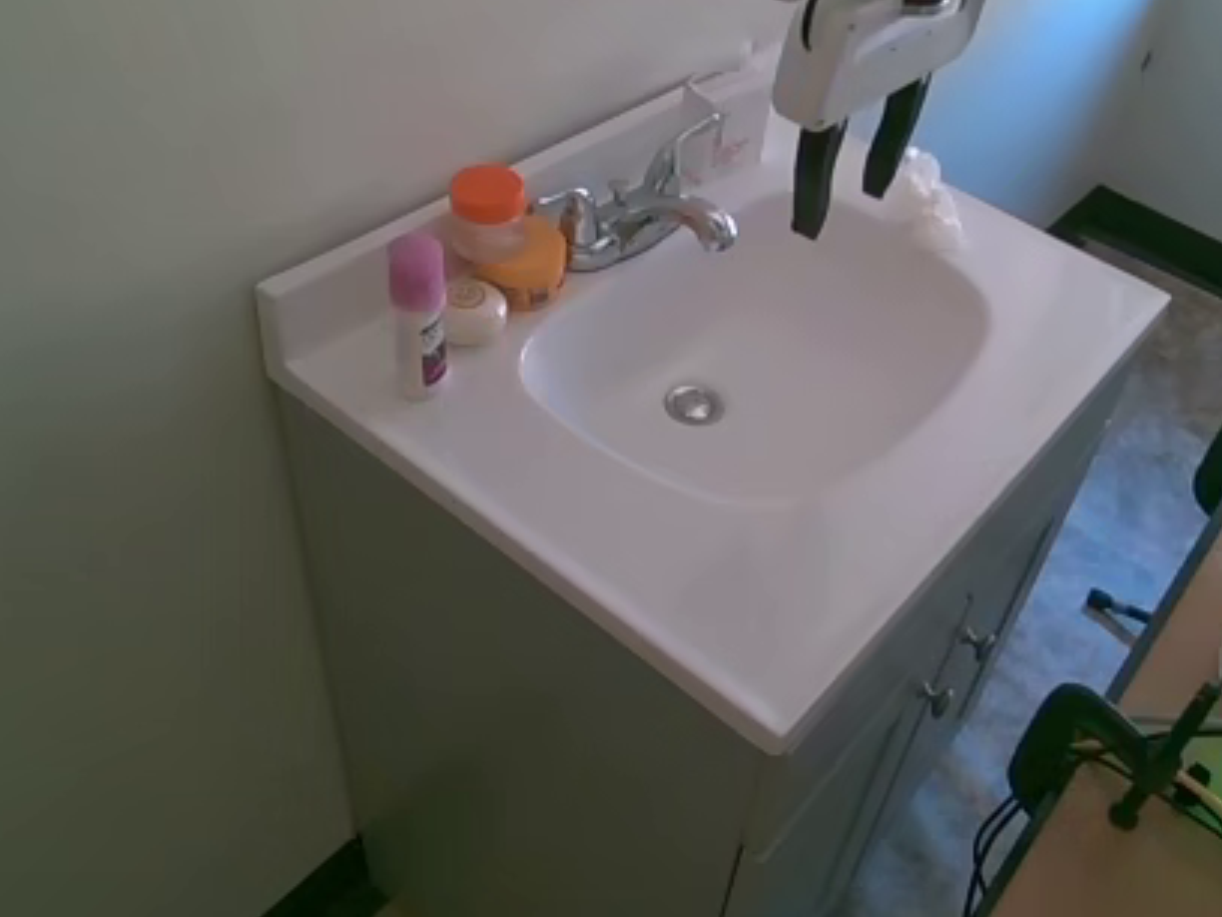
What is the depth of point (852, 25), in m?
0.669
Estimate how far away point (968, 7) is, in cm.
79.1
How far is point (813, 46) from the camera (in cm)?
67.5
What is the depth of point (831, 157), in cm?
75.0
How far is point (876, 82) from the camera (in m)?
0.732
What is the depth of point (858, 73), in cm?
70.6
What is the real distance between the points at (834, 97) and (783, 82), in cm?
3.1
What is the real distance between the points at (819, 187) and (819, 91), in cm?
9.6
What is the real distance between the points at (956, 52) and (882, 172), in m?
0.096
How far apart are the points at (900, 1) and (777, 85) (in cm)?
9.0
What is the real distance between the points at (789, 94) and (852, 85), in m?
0.041
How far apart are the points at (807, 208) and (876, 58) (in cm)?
11.4
